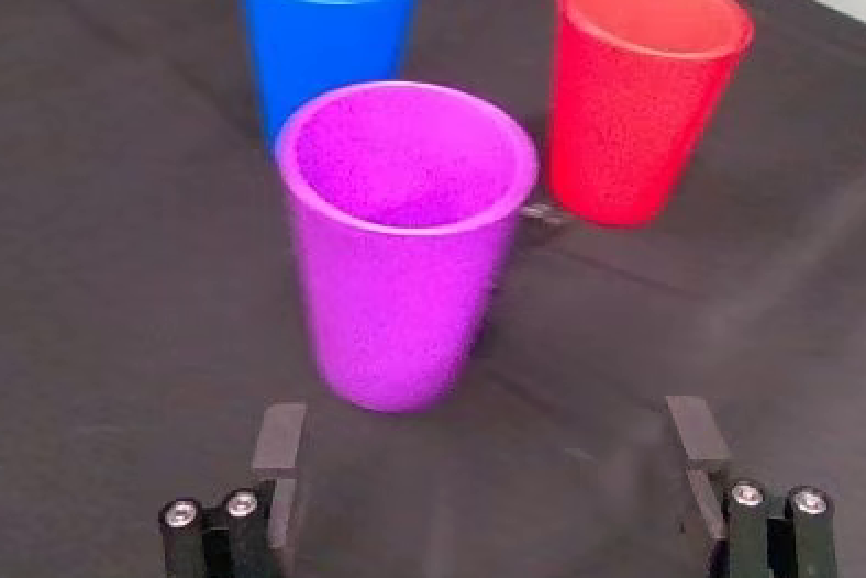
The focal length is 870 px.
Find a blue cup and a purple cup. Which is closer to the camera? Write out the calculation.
Blue cup: pixel (324, 16), depth: about 28.2 cm
Purple cup: pixel (403, 249), depth: about 20.0 cm
Comparison: 20.0 < 28.2
Closer: purple cup
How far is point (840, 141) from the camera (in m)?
0.395
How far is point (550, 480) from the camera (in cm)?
24.4
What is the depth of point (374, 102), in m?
0.244
